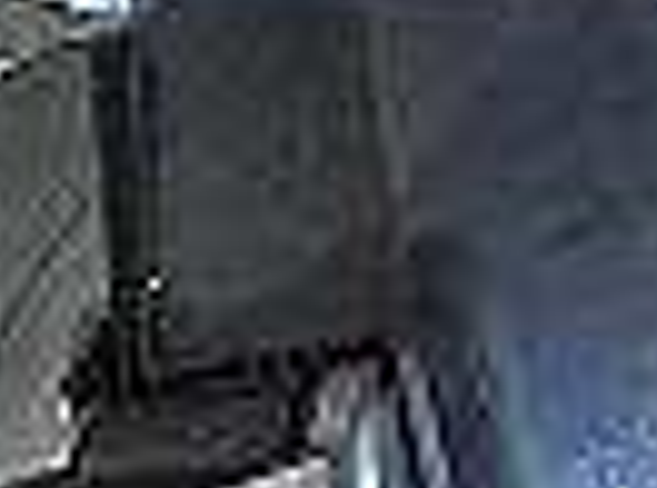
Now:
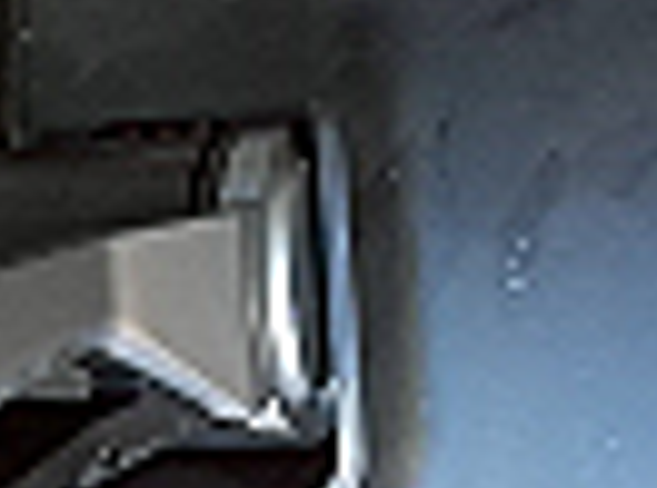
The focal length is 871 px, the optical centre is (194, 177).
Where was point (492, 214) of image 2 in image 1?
[585, 426]
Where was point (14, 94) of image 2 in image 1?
[146, 336]
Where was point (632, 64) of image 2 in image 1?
out of view
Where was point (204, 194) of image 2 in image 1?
[296, 437]
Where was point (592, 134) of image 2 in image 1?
out of view
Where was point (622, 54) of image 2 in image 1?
out of view
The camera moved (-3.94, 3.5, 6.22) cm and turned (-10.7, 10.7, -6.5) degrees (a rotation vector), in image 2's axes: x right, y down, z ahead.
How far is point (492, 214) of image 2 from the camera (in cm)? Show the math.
In image 1: (585, 426)
Lens distortion: small
Without the rotation = (585, 426) rotated by (10.7, -10.7, 6.5) degrees = (374, 277)
Shift in x = 374 - 492 = -118 px
Pixels from centre = 374 - 194 = 180 px
Depth = (focal length × move right - pixels from centre × move ahead) / shift = (871 × (-3.94) - 180 × 6.22) / (-118) = (-3431.74 - 1119.6) / (-118) = -4551.34 / (-118) = 38.6 cm
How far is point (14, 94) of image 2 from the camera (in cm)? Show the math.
In image 1: (146, 336)
Lens distortion: small
Without the rotation = (146, 336) rotated by (10.7, -10.7, 6.5) degrees = (-28, 158)
Shift in y = 158 - 94 = 64 px
Pixels from centre = 158 - 177 = -19 px
Depth = (focal length × move down - pixels from centre × move ahead) / shift = (871 × 3.5 - (-19) × 6.22) / 64 = (3048.5 - (-118.18)) / 64 = 3166.68 / 64 = 49.5 cm
